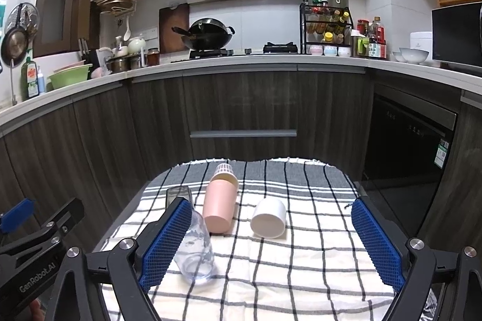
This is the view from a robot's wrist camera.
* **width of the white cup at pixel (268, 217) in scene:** 0.062 m
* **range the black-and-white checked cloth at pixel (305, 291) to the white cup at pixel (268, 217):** 0.154 m
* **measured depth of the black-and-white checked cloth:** 0.278 m
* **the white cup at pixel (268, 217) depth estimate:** 0.381 m
